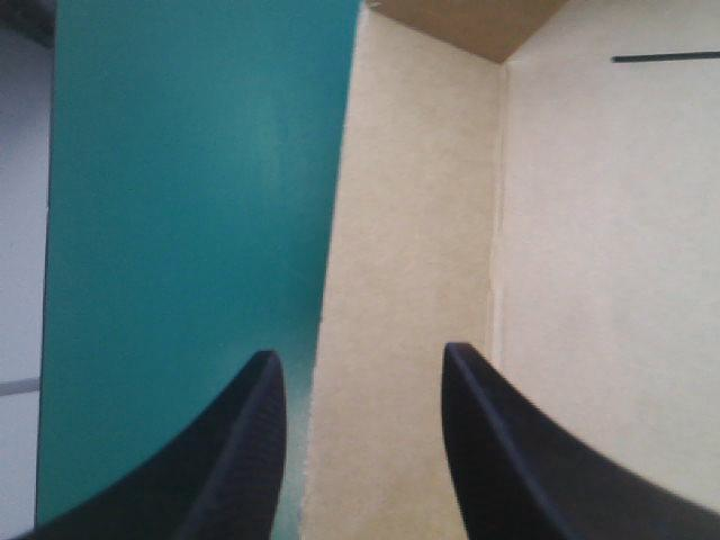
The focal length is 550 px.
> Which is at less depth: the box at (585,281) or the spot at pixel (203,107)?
the box at (585,281)
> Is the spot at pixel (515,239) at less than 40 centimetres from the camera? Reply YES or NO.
YES
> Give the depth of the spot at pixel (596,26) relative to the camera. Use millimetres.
332 millimetres
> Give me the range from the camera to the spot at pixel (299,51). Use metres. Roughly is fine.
0.40 metres
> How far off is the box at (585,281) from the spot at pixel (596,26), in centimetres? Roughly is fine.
15 centimetres
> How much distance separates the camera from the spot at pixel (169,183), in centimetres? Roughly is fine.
41 centimetres
